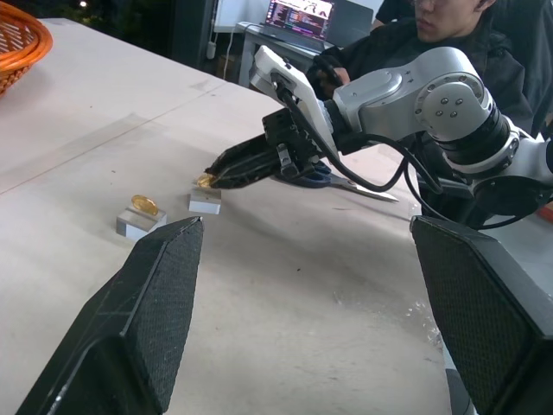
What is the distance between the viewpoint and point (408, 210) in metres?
0.446

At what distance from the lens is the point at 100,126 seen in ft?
1.318

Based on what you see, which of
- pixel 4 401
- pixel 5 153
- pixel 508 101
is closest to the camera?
pixel 4 401

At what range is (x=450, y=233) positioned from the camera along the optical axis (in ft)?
0.265

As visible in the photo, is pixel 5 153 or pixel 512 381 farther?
pixel 5 153

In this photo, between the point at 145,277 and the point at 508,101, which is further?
the point at 508,101

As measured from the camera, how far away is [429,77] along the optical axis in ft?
0.857

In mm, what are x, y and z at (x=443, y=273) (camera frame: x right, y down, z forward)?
(42, 16, 84)

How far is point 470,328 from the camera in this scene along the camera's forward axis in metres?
0.071

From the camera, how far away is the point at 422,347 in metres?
0.267

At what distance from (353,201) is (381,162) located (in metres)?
0.155

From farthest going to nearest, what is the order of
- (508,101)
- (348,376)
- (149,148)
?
(508,101)
(149,148)
(348,376)

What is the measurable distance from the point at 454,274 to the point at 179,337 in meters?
0.065

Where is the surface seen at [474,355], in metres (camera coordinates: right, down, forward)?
(0.041, 0.031, 0.070)

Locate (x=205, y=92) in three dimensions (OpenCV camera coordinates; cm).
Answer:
(-12.4, -20.3, 58.9)

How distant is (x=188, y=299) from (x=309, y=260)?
0.764 feet

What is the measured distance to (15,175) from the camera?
29.5 cm

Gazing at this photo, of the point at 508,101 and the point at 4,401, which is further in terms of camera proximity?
the point at 508,101

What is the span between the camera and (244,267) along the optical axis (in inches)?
11.17

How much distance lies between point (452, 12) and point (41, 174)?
3.187 feet

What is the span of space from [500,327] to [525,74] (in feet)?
3.410

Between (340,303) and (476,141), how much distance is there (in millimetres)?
184

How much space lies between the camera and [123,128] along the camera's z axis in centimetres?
41.3
